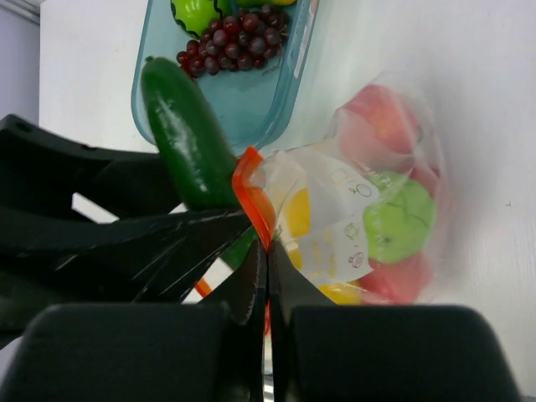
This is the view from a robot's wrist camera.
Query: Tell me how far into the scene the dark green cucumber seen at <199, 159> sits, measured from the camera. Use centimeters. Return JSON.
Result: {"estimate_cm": 17}
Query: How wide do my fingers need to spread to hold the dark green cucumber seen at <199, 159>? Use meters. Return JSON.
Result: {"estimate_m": 0.03}
